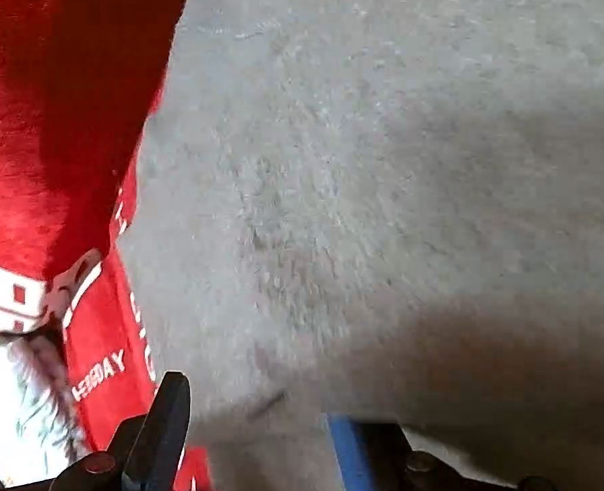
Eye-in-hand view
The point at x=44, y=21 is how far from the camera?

6.1 inches

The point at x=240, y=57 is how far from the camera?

5.6 inches

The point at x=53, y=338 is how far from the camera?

26.8 inches

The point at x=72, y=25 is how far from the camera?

6.5 inches

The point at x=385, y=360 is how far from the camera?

3.9 inches

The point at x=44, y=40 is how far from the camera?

6.5 inches

